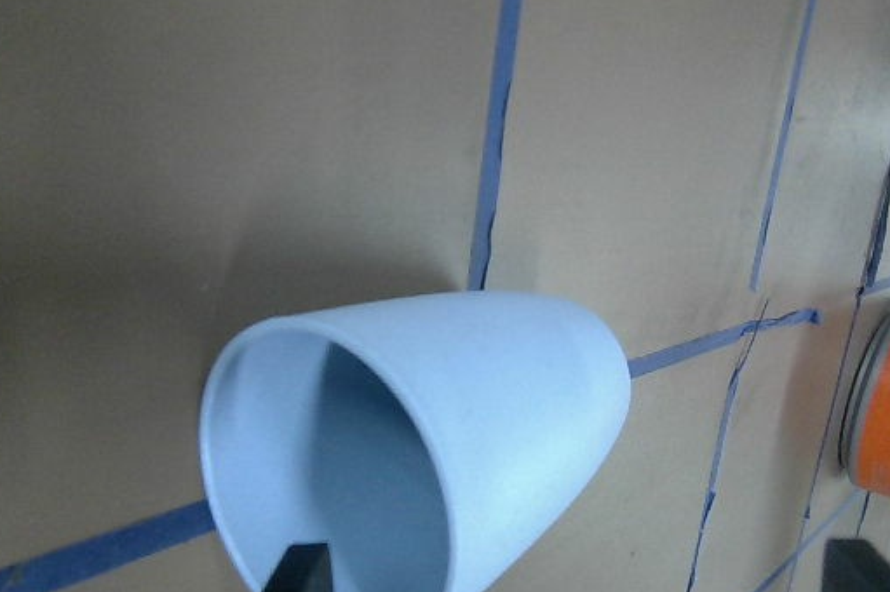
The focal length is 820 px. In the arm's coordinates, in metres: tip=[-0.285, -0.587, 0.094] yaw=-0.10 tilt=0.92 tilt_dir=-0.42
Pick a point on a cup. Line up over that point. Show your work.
Cup: at (471, 436)
Spot straight below the gripper: (499, 512)
Gap right in the picture: about -0.002 m
Gap up in the picture: about 0.018 m
Picture right, in the arm's axes = (cos(yaw), sin(yaw)) = (cos(-0.10), sin(-0.10)) = (0.995, -0.100)
Picture up, in the arm's axes = (-sin(yaw), cos(yaw)) = (0.100, 0.995)
Move = gap right * picture right + gap up * picture up = -0.002 * (0.995, -0.100) + 0.018 * (0.100, 0.995) = (0.000, 0.018) m
Target = tip + move = (-0.285, -0.587) + (0.000, 0.018) = (-0.285, -0.569) m
Length of the move = sqrt(0.000^2 + 0.018^2) = 0.018 m
Lined up to begin with (within 0.02 m)? 0.018 < 0.02, so yes
